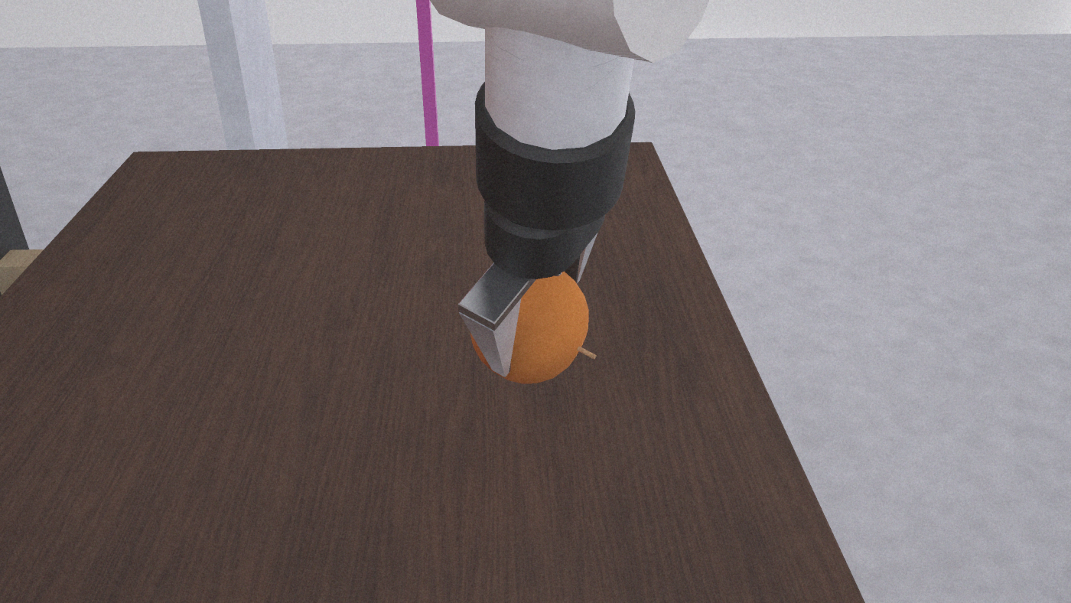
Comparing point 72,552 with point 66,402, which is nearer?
point 72,552

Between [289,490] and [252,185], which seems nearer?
[289,490]

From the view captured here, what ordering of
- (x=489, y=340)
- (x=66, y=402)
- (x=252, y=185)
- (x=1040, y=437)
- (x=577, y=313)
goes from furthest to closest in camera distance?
(x=1040, y=437), (x=252, y=185), (x=66, y=402), (x=577, y=313), (x=489, y=340)

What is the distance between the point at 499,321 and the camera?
36.2 cm

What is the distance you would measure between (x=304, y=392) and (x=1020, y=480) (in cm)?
145.5

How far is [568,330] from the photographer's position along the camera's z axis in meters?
0.427

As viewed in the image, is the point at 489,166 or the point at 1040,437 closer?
the point at 489,166

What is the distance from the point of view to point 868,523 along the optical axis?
1462 millimetres

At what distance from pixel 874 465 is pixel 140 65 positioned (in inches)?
136.54

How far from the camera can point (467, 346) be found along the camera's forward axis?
604mm

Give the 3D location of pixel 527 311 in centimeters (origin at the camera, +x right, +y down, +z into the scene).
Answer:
(-0.4, 0.5, 42.0)

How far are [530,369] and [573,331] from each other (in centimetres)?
2.9

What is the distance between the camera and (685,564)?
1.436ft

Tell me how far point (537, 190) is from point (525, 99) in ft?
0.129

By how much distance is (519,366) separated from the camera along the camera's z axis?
1.403ft

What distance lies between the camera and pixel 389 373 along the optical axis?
22.72 inches

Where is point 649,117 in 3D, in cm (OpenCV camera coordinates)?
(42.6, -68.5, 318.8)

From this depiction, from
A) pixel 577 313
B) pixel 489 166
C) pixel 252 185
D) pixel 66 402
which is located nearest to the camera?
pixel 489 166

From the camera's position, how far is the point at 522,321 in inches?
16.50

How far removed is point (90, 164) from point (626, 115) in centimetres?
290.7

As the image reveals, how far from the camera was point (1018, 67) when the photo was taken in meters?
3.733

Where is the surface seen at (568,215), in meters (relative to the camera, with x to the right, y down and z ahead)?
(0.013, -0.034, 0.337)

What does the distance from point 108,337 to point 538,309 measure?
0.363 m
